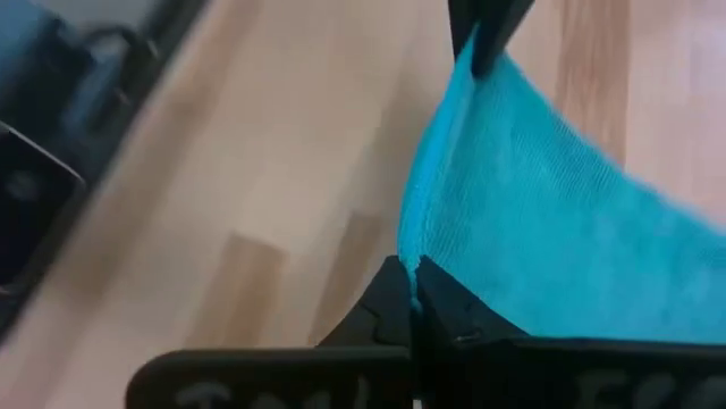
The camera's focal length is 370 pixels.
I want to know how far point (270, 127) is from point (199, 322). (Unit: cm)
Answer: The 3D distance between point (270, 127) and point (199, 322) comes to 8.5 centimetres.
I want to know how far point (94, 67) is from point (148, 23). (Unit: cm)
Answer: The 3D distance between point (94, 67) and point (148, 23) comes to 4.3 centimetres.
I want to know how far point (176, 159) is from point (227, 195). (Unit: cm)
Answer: The 3D distance between point (176, 159) and point (227, 195) comes to 2.6 centimetres.
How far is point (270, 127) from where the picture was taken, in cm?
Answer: Point (270, 127) appears at a camera distance of 16.4 centimetres.
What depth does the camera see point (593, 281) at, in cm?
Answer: Point (593, 281) is at a depth of 17.0 centimetres.
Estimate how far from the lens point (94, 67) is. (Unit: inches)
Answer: The z-distance from the camera to point (94, 67) is 5.3 inches.
